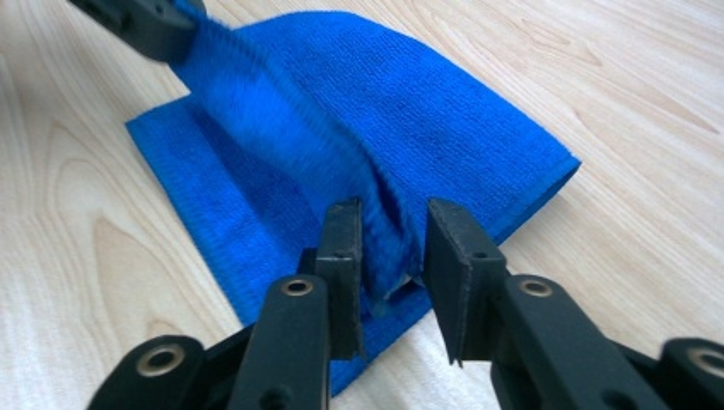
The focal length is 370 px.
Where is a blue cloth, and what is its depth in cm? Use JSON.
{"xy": [328, 128], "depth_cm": 10.8}
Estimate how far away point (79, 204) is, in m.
0.164
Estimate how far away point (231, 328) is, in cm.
13.4
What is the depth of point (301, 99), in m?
0.111
